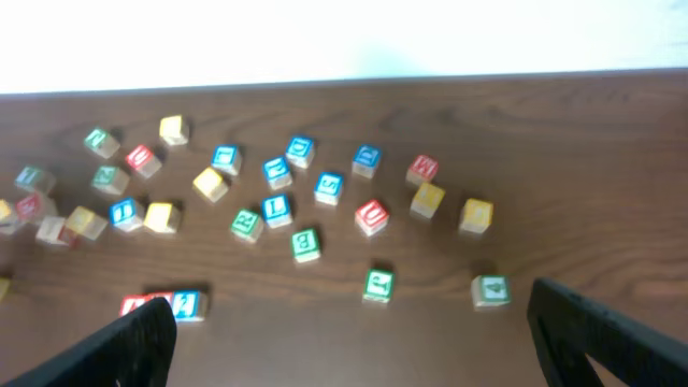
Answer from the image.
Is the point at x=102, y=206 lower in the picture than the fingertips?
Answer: No.
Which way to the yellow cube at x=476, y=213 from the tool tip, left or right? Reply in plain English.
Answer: From the hand's current position, the yellow cube at x=476, y=213 is to the right.
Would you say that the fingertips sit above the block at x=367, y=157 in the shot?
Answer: No.
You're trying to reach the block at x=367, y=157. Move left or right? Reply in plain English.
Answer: To reach the block at x=367, y=157, the hand has to go right.
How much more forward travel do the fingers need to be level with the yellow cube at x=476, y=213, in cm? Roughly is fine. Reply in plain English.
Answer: Counting only the direction the gripper points, the yellow cube at x=476, y=213 is ahead of the jaw tips by 31 cm.
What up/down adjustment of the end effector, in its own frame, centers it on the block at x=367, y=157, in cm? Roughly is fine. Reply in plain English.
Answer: The up/down move of the end effector in its own frame that lines it up with the block at x=367, y=157 is 8 cm down.
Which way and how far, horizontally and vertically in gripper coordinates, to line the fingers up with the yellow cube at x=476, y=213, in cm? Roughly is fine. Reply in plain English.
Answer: In gripper coordinates, pointing the fingers straight at the yellow cube at x=476, y=213 calls for a shift of 17 cm right and 13 cm down.
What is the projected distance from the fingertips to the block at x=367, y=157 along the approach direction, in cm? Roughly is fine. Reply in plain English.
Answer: Counting only the direction the gripper points, the block at x=367, y=157 is ahead of the jaw tips by 38 cm.
